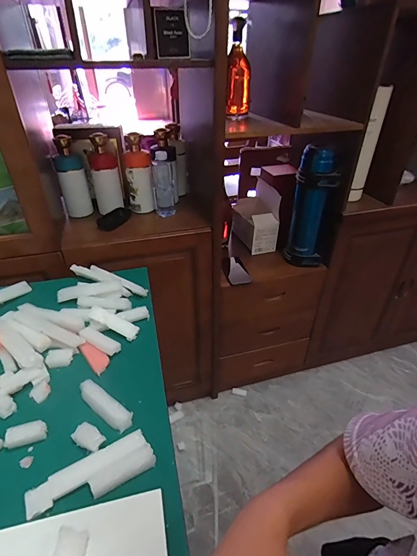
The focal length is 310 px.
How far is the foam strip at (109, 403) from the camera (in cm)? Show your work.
Opposite edges: (80, 385), (131, 427)
Actual size ≈ 10.3 cm
Size in pixels = √((131 − 80)² + (427 − 385)²) = 66 px
Distance = focal length × actual size ÷ size in pixels = 310 × 10.3 ÷ 66 = 48.4 cm
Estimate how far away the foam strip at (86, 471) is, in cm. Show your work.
Opposite edges: (25, 512), (151, 446)
Actual size ≈ 18.5 cm
Size in pixels = √((151 − 25)² + (512 − 446)²) = 142 px
Distance = focal length × actual size ÷ size in pixels = 310 × 18.5 ÷ 142 = 40.4 cm
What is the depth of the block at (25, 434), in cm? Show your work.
Opposite edges: (4, 440), (47, 429)
Actual size ≈ 6.4 cm
Size in pixels = √((47 − 4)² + (440 − 429)²) = 44 px
Distance = focal length × actual size ÷ size in pixels = 310 × 6.4 ÷ 44 = 45.1 cm
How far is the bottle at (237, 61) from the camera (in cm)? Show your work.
Opposite edges: (240, 16), (237, 117)
Actual size ≈ 27.5 cm
Size in pixels = √((240 − 237)² + (117 − 16)²) = 101 px
Distance = focal length × actual size ÷ size in pixels = 310 × 27.5 ÷ 101 = 84.4 cm
